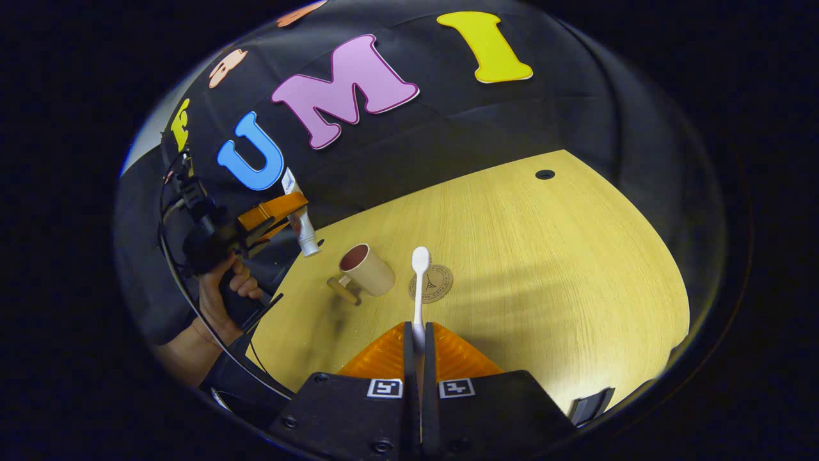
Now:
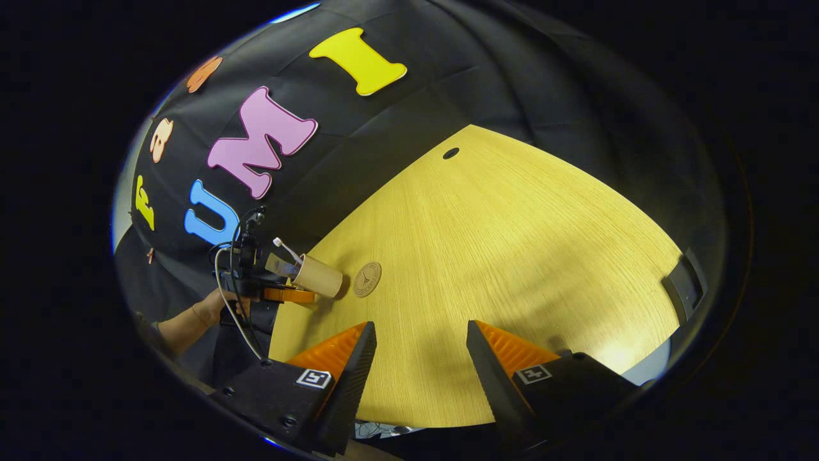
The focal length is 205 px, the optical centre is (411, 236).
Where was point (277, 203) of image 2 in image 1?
[335, 160]
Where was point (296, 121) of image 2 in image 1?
[396, 80]
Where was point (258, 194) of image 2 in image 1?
[318, 144]
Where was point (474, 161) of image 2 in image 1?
[572, 193]
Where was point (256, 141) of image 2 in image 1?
[340, 87]
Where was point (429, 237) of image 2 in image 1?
[518, 259]
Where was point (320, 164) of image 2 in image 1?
[401, 135]
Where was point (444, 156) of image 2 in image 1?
[536, 174]
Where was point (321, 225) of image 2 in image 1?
[372, 198]
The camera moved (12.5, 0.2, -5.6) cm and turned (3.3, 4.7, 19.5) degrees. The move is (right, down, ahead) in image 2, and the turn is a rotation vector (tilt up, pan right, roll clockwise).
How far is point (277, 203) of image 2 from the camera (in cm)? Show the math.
In image 1: (335, 160)
Lens distortion: too large to triangulate
Depth by eye ~ 63.4 cm
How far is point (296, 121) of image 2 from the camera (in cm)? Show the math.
In image 1: (396, 80)
Lens distortion: too large to triangulate
Depth by eye ~ 45.0 cm
